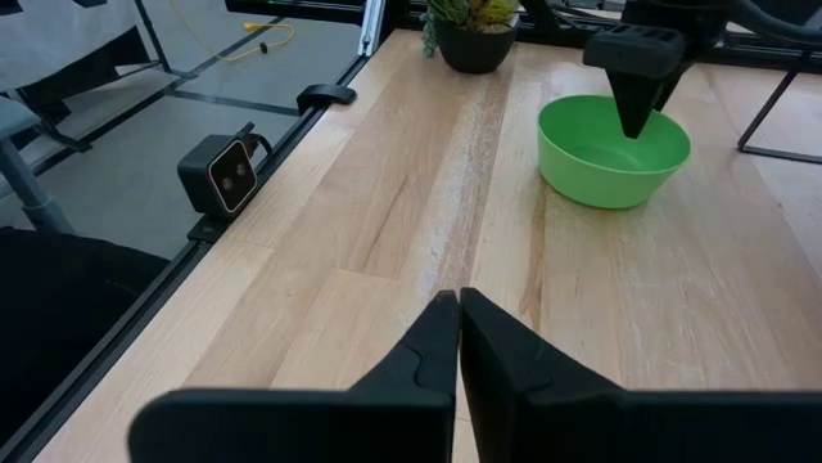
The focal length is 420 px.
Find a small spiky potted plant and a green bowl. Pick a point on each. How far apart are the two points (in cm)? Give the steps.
Small spiky potted plant: at (469, 25), depth ≈ 44.5 cm
Green bowl: at (586, 136), depth ≈ 37.4 cm
Gap across the image ≈ 16.7 cm
Depth gap = 44.5 - 37.4 = 7.1 cm
Distance = √(gap across the image² + depth gap²) = √(16.7² + 7.1²) = 18.1 cm
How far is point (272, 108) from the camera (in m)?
1.860
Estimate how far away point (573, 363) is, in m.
0.066
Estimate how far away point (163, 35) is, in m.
2.244
